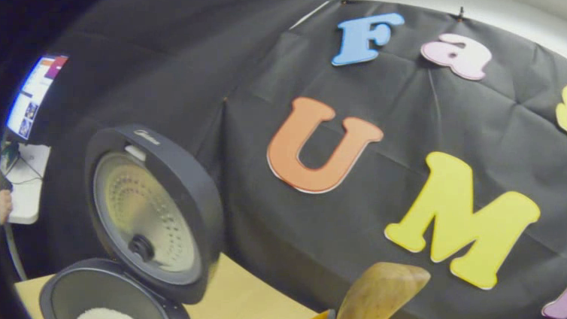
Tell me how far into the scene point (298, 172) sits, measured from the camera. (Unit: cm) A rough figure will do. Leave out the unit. 73
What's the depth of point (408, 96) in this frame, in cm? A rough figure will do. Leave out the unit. 65
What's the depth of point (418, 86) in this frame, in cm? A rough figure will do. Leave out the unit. 64
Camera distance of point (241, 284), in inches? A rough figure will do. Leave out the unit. 24
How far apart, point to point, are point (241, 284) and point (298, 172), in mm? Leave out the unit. 405
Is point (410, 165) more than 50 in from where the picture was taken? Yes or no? no
